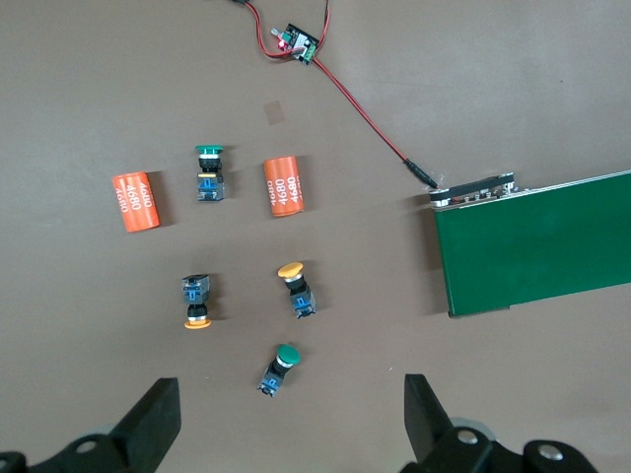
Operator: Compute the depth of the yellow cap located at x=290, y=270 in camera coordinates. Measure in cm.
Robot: Roughly 55.9 centimeters from the viewpoint.
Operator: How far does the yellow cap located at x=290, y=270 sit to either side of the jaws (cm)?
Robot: For the yellow cap located at x=290, y=270: 3.2 centimeters to the left.
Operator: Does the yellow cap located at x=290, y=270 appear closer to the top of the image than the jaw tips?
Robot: Yes.
